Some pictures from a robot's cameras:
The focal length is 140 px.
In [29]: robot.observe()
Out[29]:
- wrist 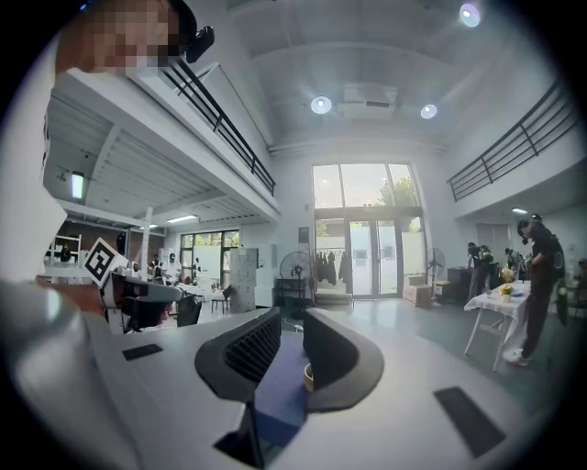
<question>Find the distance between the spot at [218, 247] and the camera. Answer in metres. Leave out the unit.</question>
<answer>4.74</answer>
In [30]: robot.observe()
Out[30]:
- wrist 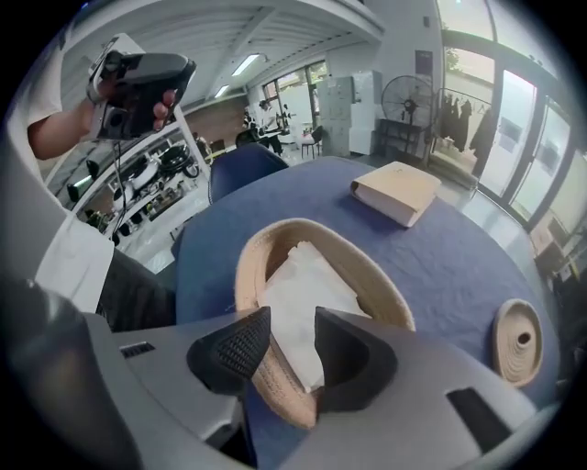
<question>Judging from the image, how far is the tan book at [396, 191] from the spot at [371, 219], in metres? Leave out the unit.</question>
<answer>0.09</answer>
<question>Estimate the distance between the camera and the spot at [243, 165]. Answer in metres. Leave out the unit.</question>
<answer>0.65</answer>
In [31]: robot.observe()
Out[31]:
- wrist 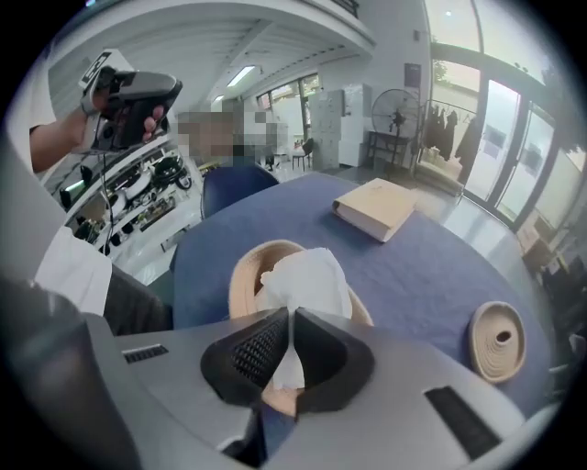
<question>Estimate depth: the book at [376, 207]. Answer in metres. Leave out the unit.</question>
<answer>0.30</answer>
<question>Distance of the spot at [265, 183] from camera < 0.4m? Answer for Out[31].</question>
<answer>nope</answer>
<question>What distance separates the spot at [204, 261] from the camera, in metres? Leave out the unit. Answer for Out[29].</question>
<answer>4.80</answer>
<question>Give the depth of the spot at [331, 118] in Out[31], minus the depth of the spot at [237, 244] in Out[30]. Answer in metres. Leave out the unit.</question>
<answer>2.15</answer>
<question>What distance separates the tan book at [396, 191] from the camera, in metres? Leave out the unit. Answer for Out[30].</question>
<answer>0.24</answer>
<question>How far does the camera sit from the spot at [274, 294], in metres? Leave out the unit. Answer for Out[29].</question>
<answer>3.56</answer>
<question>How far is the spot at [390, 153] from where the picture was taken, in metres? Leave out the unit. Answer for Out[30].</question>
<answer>2.03</answer>
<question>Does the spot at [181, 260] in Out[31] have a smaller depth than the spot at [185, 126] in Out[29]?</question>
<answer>yep</answer>
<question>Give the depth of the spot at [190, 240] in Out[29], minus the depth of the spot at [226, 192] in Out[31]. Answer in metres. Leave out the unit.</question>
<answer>4.37</answer>
